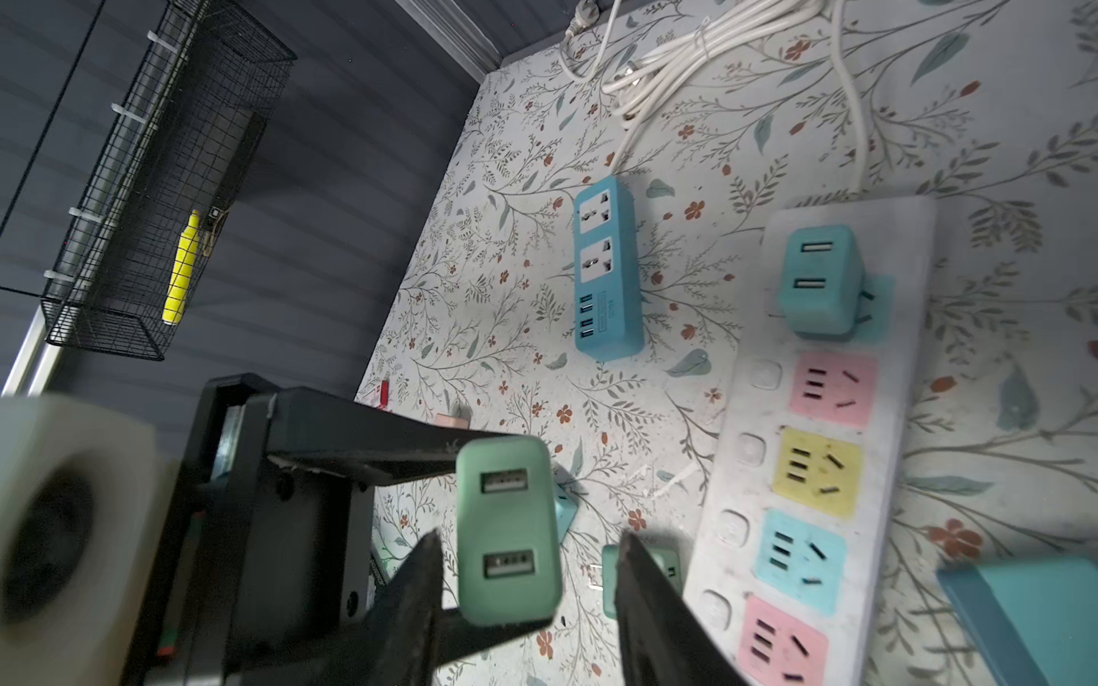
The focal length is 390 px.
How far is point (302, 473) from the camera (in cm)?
12.6
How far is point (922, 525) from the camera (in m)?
0.19
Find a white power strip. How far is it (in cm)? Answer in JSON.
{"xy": [889, 415], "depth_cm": 18.5}
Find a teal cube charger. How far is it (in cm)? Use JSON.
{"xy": [819, 278], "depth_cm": 18.0}
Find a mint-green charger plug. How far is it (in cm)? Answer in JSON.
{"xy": [507, 535], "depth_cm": 9.5}
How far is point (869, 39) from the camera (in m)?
0.27
